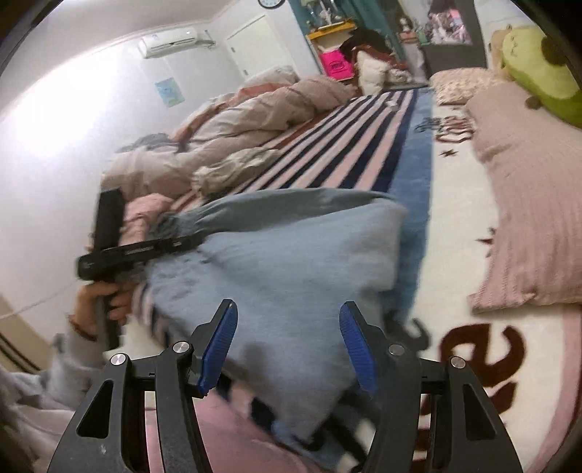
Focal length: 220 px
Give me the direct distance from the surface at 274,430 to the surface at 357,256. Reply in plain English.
Estimated: 169 mm.

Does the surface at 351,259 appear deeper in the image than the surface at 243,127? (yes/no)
no

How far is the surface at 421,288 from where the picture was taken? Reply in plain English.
Depth: 175 mm.

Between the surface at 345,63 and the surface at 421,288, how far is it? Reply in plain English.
About 2843 mm apart.

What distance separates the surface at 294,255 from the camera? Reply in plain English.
Close to 206 mm.

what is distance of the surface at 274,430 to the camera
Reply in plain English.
I'd say 145 mm.

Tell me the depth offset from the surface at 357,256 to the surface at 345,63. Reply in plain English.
I'd say 1716 mm.

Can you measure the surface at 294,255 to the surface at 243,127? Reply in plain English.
782 mm or so.

